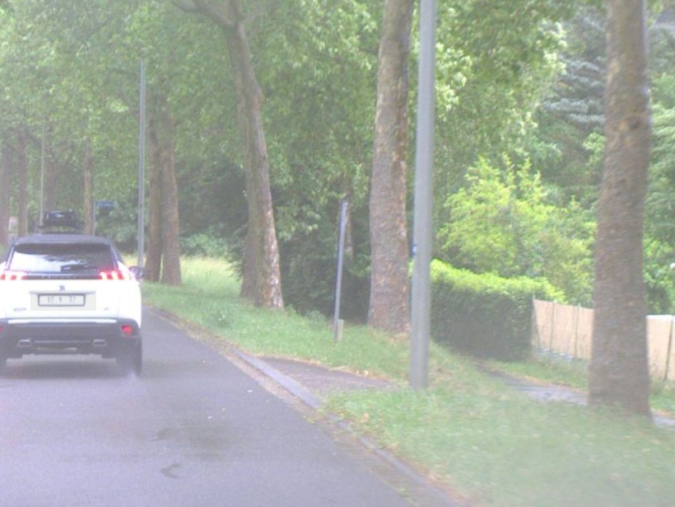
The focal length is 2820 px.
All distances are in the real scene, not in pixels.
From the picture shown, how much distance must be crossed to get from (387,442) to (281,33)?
33.8m

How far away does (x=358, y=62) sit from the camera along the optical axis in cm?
5742

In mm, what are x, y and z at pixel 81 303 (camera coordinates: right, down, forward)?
(-2701, 522, 29652)

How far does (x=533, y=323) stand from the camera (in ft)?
208

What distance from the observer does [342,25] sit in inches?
1932

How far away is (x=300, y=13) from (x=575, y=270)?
25426 millimetres

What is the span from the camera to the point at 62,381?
2940 centimetres

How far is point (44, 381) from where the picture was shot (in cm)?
2947

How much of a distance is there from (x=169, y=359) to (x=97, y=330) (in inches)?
32.2

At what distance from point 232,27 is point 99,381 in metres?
28.8

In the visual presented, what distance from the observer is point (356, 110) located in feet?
210

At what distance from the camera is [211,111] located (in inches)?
2859

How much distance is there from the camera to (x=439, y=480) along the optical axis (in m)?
17.3

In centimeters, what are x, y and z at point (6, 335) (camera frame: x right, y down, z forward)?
(-349, 86, 2960)

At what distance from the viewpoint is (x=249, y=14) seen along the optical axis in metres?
52.9

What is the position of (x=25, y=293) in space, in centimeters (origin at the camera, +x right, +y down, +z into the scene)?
(-330, 43, 2975)
